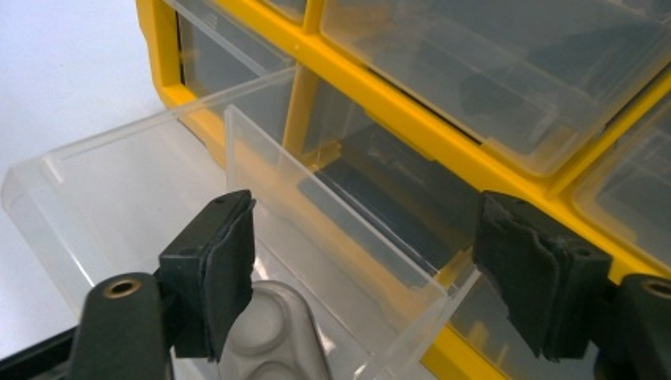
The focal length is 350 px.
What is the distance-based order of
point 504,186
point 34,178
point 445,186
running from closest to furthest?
point 34,178
point 504,186
point 445,186

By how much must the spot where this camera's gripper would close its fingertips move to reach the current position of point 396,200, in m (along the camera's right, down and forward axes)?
(0.022, -0.001, 0.061)

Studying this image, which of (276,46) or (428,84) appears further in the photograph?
(276,46)

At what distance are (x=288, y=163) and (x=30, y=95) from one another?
24.5cm

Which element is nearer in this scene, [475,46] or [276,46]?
[475,46]

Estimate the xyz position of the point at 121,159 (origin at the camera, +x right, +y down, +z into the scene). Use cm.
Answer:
(-7.5, -1.1, 12.0)

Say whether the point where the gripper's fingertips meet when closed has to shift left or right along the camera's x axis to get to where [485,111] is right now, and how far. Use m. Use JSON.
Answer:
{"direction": "right", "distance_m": 0.044}

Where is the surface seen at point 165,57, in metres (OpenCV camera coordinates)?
(-0.122, -0.095, 0.246)

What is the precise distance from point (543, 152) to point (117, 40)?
0.37m

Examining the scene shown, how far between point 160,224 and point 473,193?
17.7 centimetres

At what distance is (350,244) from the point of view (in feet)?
0.43

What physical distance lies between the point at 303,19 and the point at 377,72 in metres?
0.04

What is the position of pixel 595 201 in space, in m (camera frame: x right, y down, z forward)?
(0.085, 0.004, 0.111)

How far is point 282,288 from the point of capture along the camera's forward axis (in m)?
0.15

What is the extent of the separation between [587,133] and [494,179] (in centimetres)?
3.1

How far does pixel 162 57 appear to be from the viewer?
24.4 centimetres

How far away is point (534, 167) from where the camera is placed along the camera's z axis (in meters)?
0.12

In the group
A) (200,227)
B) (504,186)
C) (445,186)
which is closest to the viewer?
(200,227)

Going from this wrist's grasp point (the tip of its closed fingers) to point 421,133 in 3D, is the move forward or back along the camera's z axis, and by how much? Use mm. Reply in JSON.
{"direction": "forward", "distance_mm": 24}

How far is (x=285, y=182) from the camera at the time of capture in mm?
142

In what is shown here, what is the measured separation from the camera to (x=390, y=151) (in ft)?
0.52

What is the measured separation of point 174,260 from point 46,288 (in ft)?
0.53

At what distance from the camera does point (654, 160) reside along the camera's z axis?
0.10 meters

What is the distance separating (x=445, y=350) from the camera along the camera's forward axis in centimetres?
17.5

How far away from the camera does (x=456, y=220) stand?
0.15 meters

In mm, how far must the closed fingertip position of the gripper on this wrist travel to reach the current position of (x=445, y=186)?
53
